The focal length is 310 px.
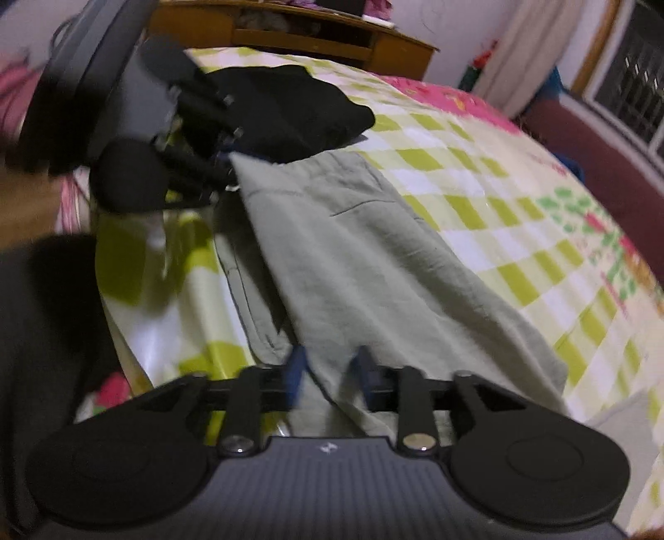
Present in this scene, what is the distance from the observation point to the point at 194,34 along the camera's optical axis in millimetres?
782

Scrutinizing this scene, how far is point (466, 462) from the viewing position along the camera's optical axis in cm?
4.8

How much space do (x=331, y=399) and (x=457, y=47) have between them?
2.48 m

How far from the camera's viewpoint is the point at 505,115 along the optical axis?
1664 mm

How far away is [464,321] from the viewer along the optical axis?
17.0 centimetres

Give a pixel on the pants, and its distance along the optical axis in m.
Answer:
(373, 270), 0.176 m

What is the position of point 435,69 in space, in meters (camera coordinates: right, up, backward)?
(0.787, 1.532, -1.745)

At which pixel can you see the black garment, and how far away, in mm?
(282,108), 334 mm

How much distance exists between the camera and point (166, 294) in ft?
0.61

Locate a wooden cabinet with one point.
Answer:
(311, 37)

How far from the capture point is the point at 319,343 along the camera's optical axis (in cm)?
15.2

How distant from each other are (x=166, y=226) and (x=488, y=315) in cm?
23.9

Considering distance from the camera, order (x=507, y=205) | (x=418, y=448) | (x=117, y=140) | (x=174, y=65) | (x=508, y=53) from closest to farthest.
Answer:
(x=418, y=448) → (x=117, y=140) → (x=174, y=65) → (x=507, y=205) → (x=508, y=53)

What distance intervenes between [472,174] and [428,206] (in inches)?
7.07

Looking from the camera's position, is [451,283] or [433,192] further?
[433,192]

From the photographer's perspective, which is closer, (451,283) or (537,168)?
(451,283)

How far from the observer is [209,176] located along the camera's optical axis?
174 mm

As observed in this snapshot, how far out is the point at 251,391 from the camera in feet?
0.26

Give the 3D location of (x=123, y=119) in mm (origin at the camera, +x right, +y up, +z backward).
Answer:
(-108, 86, -120)

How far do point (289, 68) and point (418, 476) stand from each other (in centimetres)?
49.4
